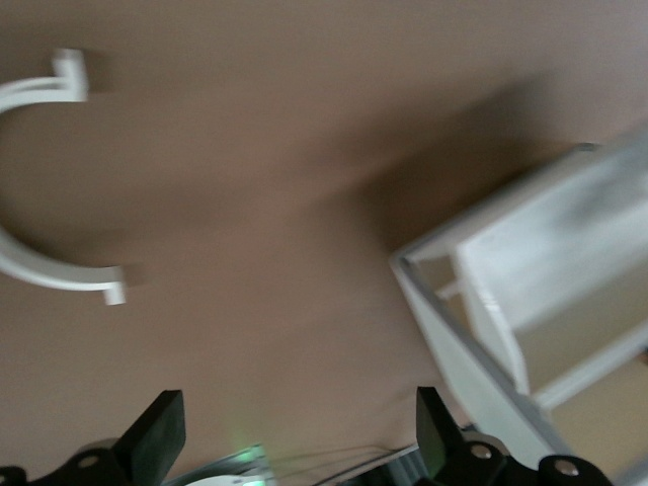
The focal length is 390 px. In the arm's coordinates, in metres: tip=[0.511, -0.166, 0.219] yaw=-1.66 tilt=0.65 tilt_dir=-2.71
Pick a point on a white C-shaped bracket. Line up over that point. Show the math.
White C-shaped bracket: at (21, 262)
Spot straight below the gripper: (221, 174)
Error right in the picture: about -0.161 m
Error up in the picture: about -0.038 m
Picture right, in the arm's axes = (cos(yaw), sin(yaw)) = (cos(-1.66), sin(-1.66)) = (-0.089, -0.996)
Picture up, in the arm's axes = (-sin(yaw), cos(yaw)) = (0.996, -0.089)
Move = error right * picture right + error up * picture up = -0.161 * (-0.089, -0.996) + (-0.038) * (0.996, -0.089) = (-0.024, 0.164) m
Goal = tip + move = (0.511, -0.166) + (-0.024, 0.164) = (0.487, -0.002) m
Length of the move = sqrt((-0.024)^2 + 0.164^2) = 0.166 m
Lined up to begin with (within 0.02 m)? 0.166 >= 0.02, so no
